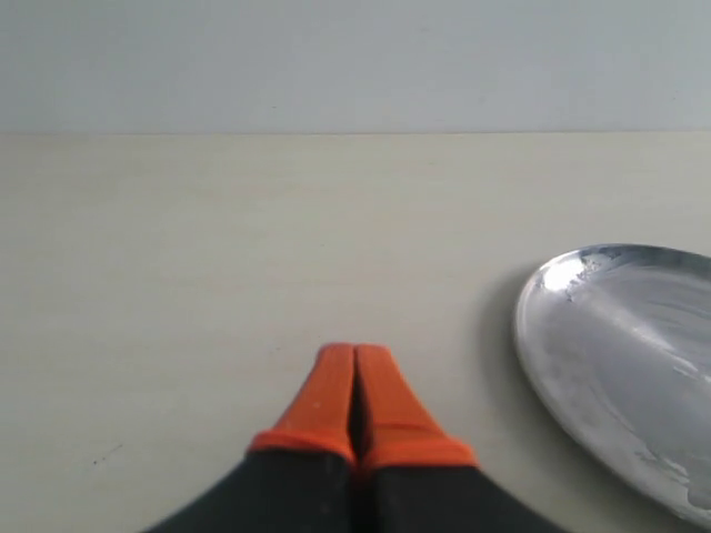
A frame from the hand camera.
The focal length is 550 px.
[request] What is the distance between the camera and the spot at column 651, row 452?
[reply] Around 32.8 centimeters.
[request] Find the distance between the spot at column 34, row 294 and the camera.
[reply] It's roughly 41.8 centimeters from the lens.
[request] please estimate depth for the spot at column 30, row 30
[reply] 56.4 centimeters from the camera.
[request] Find the depth of the spot at column 187, row 386.
[reply] Estimated at 35.4 centimeters.
[request] Depth reading at the spot at column 701, row 365?
[reply] That's 38.5 centimeters.
[request] In this image, is the spot at column 674, row 179 over 33 centimeters away from the camera? (Y/N)
[reply] Y
[request] Depth reading at the spot at column 462, row 42?
[reply] It's about 61.8 centimeters away.
